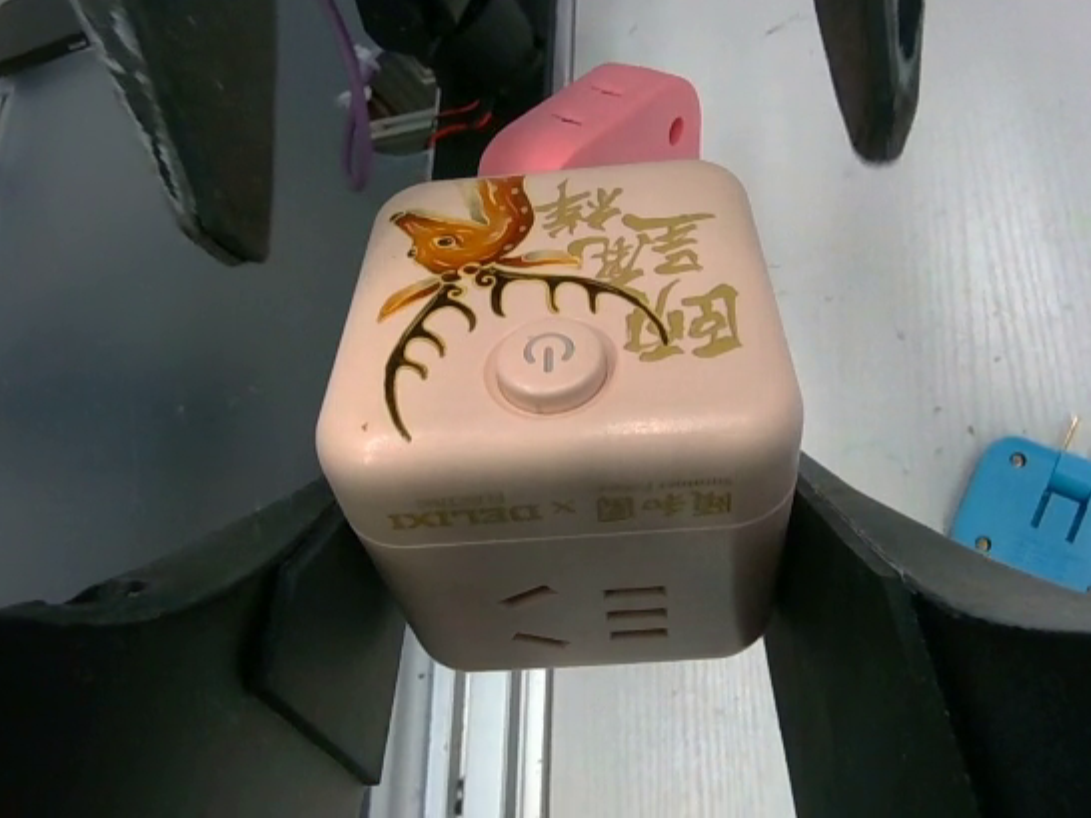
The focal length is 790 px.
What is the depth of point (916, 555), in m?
0.085
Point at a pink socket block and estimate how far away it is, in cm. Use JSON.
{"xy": [618, 117], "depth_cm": 14.4}
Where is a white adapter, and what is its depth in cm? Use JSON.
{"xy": [560, 427], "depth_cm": 8.3}
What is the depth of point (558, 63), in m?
0.454
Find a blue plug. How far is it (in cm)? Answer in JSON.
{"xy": [1044, 509], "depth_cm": 29.8}
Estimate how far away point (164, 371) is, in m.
0.499
